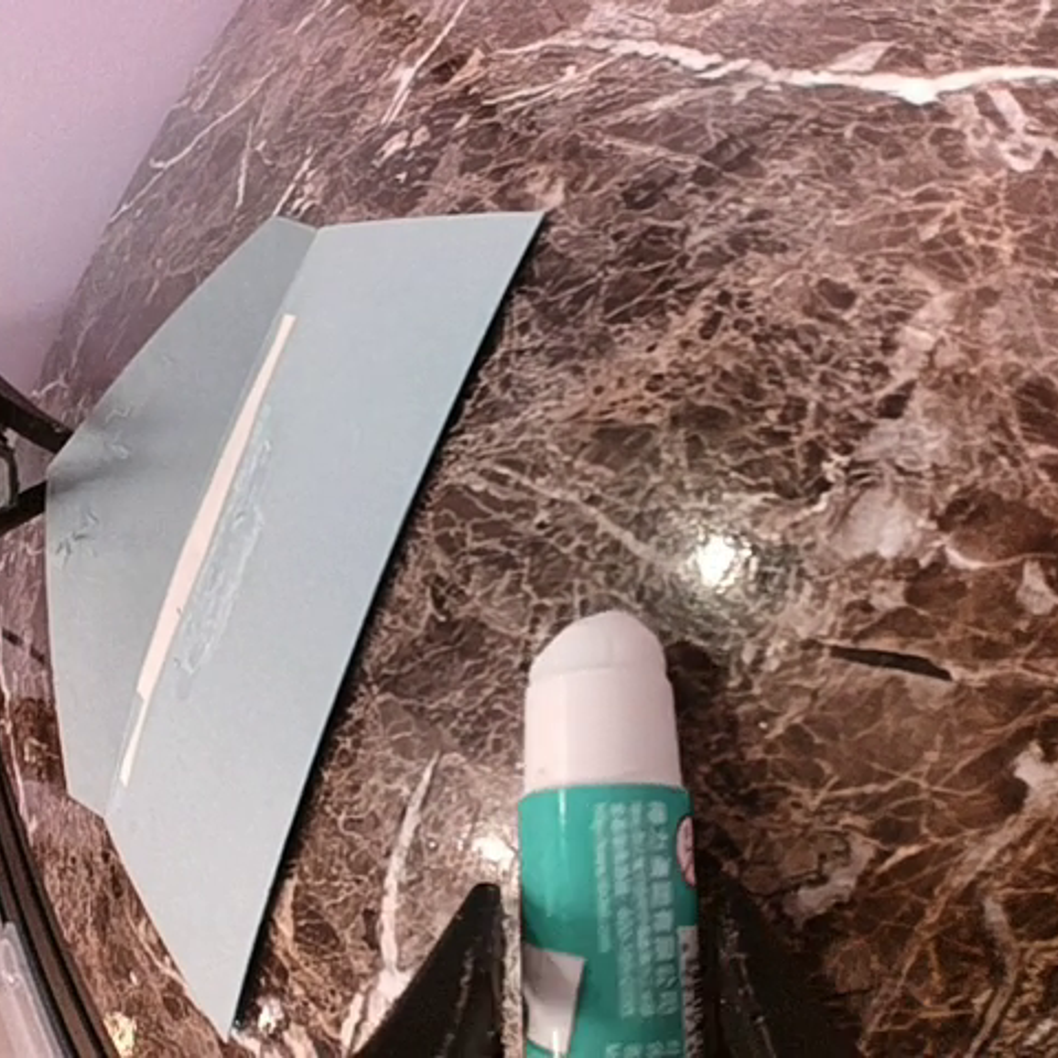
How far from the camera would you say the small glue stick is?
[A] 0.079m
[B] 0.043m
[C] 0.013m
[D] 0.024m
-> A
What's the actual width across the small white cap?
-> 0.020m
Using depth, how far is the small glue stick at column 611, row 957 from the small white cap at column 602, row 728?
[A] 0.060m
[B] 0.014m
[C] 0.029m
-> C
